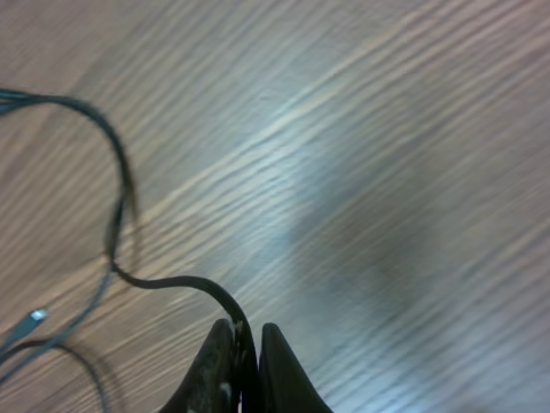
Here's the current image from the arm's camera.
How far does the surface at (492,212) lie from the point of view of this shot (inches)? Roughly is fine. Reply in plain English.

10 inches from the camera.

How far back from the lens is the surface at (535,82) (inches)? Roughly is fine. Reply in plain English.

It's about 10 inches away.

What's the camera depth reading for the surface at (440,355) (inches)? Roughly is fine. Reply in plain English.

Around 10 inches.

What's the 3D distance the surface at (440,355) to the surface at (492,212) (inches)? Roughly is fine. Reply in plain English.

Just about 4 inches.

